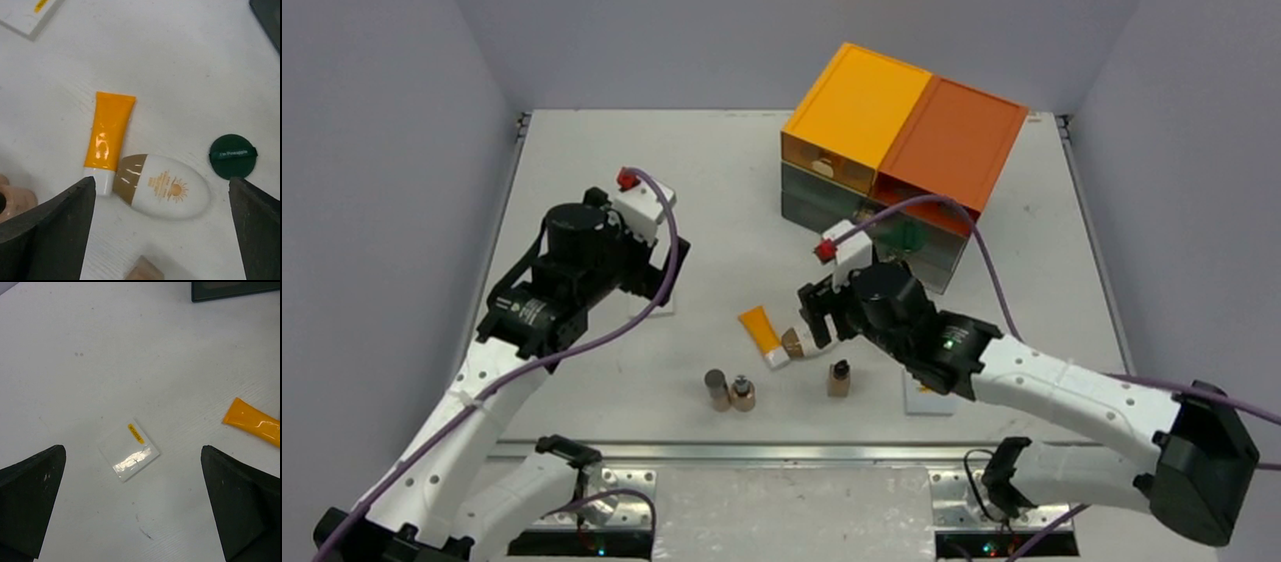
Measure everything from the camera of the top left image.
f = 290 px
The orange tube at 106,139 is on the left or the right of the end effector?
For the orange tube at 106,139, it's left.
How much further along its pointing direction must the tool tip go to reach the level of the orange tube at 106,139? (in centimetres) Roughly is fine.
12 cm more.
